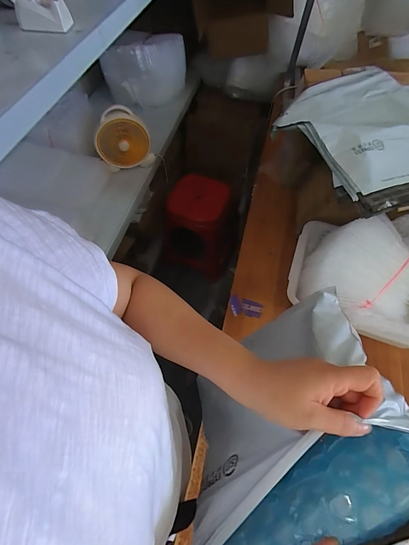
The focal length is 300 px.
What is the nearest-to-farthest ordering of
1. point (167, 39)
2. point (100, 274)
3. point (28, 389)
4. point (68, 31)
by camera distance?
1. point (28, 389)
2. point (100, 274)
3. point (68, 31)
4. point (167, 39)

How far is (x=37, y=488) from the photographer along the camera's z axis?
0.173m

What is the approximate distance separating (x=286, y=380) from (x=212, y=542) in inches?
8.42

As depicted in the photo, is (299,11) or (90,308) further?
(299,11)

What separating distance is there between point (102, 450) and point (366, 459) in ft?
0.847

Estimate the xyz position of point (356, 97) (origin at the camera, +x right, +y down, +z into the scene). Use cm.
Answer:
(40.5, -46.6, 79.2)

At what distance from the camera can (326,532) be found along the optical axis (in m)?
0.285

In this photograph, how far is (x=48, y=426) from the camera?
19.0cm

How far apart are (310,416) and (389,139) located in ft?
2.121

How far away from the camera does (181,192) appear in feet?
4.814

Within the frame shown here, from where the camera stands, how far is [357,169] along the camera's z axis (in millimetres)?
616

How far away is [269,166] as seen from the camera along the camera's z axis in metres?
1.025

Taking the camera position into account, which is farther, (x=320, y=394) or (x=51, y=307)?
(x=320, y=394)

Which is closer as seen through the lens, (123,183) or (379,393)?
(379,393)

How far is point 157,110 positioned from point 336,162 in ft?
4.041

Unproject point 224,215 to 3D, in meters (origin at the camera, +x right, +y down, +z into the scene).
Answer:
(0.091, -0.261, 1.368)

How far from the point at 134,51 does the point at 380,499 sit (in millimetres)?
1872

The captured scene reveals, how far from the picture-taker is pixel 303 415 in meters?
0.253

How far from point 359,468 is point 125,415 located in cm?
24.3

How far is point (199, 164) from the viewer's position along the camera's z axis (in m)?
1.793

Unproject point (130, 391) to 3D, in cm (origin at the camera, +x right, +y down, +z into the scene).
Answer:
(-6.0, 9.7, 24.2)

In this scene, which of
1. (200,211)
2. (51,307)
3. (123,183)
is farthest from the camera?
(200,211)

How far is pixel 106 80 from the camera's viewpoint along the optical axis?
155.5cm
